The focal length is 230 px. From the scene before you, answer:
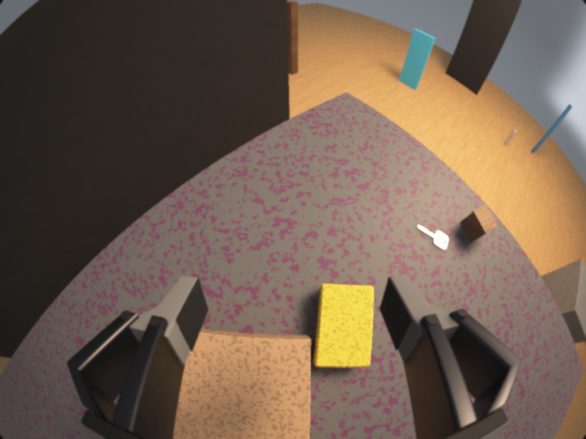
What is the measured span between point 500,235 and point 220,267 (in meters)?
0.454

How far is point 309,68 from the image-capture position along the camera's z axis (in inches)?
72.33

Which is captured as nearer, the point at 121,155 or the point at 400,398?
the point at 400,398

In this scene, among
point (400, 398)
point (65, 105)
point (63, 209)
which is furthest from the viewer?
point (63, 209)

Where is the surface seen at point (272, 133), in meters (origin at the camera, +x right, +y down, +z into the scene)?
(-0.035, -0.145, 0.365)

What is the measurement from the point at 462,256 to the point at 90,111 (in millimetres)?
677

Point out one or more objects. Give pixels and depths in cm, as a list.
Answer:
- block (478,223): 25.1 cm
- sponge (343,326): 21.1 cm
- key (437,238): 27.6 cm

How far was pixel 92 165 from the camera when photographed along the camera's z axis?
1.107ft

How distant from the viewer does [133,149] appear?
0.398m

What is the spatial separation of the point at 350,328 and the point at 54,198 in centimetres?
61.1

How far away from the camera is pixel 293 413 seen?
145mm

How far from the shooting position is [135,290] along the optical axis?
24.9 cm

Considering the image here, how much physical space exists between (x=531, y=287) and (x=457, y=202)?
0.233 m

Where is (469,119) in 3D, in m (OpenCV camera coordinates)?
(1.733, -0.986, 1.593)

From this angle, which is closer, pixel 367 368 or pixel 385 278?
pixel 367 368

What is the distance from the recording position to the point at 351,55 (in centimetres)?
202.2

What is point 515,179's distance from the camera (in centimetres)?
128.5

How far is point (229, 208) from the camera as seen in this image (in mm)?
302
